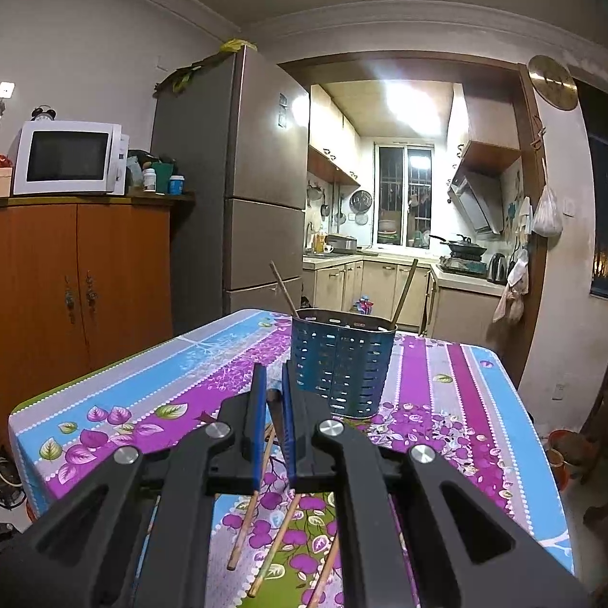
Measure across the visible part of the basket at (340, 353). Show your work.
Real size ≈ 14.0 cm
Edge pixels: (291, 355), (387, 371)
Size in pixels = √((387 - 291)² + (371 - 355)²) = 97 px
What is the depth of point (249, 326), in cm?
79.4
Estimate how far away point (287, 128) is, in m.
1.21
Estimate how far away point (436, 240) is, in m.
3.10
